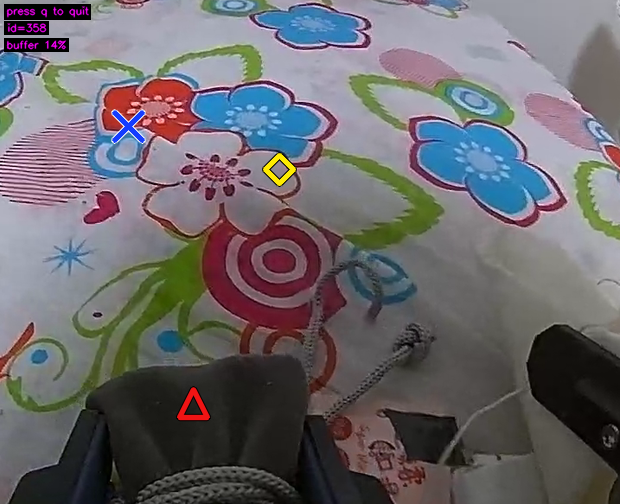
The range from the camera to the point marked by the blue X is 9.4 inches.
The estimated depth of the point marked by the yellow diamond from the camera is 8.9 inches.
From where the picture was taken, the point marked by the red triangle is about 4.3 inches away.
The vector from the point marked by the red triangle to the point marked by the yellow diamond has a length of 5.3 inches.
